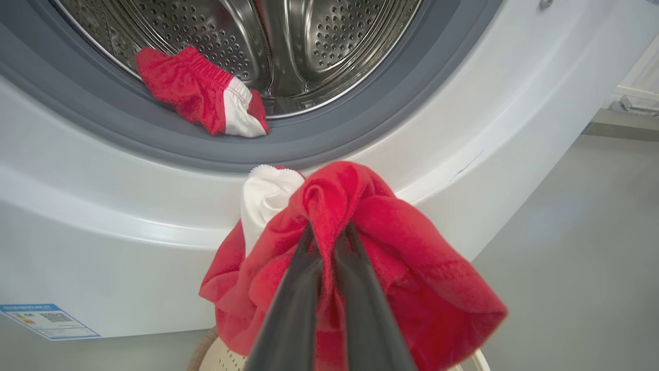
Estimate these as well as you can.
Query: I'd like the distance from the camera to the spot at column 61, row 173.
Result: 17.7 cm
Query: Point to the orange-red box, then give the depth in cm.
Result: orange-red box not found
Query: distance camera the spot at column 433, row 166
Result: 23.8 cm
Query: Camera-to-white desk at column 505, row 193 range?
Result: no white desk in this image
